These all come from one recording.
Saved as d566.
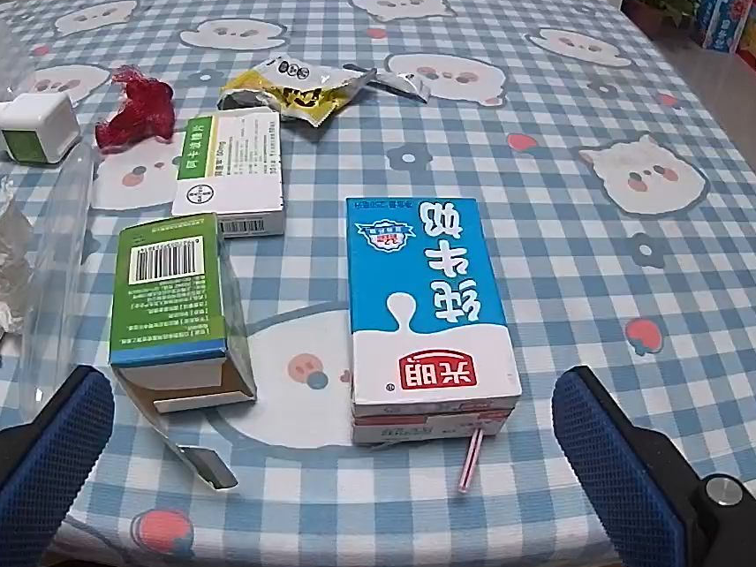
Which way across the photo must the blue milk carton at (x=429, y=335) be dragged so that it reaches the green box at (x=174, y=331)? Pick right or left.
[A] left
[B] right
[A]
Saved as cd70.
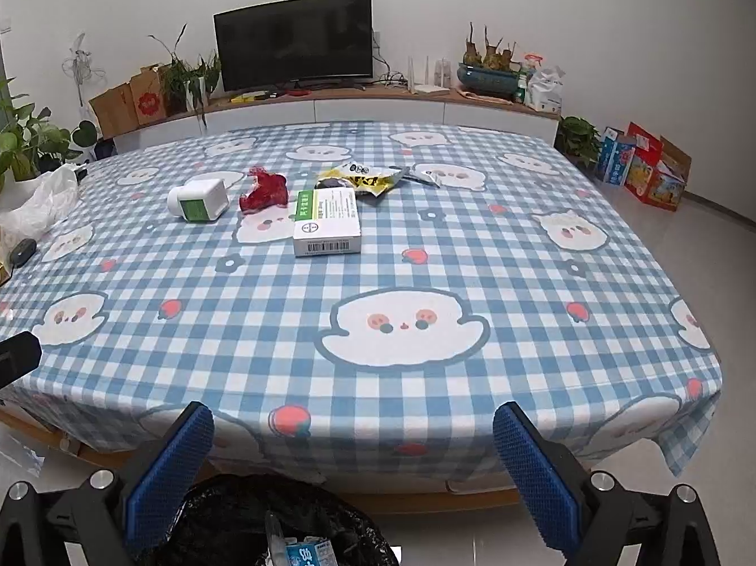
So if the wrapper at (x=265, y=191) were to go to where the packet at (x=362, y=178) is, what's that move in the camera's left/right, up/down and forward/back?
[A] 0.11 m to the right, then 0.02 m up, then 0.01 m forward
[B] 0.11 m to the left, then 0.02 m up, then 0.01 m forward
[A]
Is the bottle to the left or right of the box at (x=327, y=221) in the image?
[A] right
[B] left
[B]
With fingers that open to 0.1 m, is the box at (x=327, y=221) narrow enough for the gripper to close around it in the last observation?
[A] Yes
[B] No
[A]
